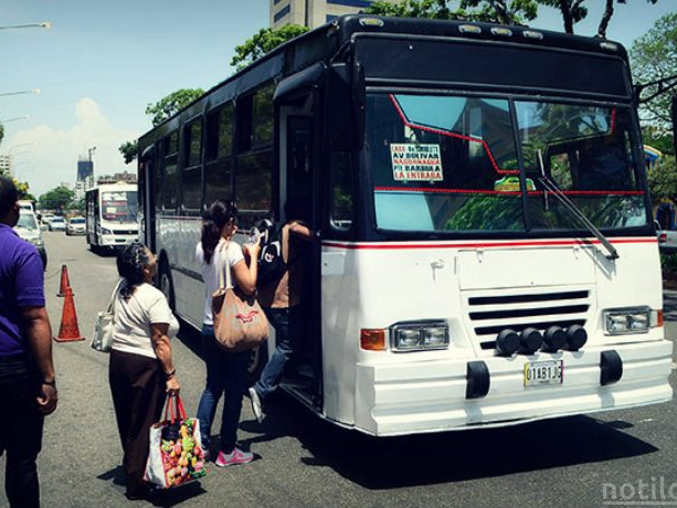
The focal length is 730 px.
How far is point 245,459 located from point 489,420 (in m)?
1.75

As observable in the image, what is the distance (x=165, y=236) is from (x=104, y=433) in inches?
215

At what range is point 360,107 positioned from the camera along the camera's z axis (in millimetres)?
4568

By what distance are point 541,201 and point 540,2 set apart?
14414 millimetres

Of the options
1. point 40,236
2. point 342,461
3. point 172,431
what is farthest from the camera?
point 40,236

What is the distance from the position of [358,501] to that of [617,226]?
109 inches

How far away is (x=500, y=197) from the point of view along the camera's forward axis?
5117 mm

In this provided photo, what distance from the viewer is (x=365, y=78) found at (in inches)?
184

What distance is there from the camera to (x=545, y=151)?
5265 mm

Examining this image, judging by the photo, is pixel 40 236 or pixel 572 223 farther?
pixel 40 236

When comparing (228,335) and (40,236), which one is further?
(40,236)

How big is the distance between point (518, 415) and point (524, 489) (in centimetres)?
47

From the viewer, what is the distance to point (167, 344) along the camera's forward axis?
4513mm

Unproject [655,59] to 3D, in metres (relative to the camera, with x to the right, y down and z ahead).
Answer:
(19.17, -11.79, 44.41)

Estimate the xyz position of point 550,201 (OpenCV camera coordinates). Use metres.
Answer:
(1.52, -0.38, 5.26)

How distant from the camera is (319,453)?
548 centimetres

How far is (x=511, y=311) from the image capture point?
4961 mm

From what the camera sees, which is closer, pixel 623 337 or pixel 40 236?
pixel 623 337

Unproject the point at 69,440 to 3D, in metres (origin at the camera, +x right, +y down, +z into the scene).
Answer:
(-2.14, 1.48, 5.79)

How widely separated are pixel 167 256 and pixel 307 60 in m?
5.96

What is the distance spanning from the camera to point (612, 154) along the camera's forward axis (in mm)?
5587

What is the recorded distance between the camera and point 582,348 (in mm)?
5072

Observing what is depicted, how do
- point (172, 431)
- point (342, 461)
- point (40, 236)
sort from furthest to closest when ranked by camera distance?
point (40, 236) → point (342, 461) → point (172, 431)
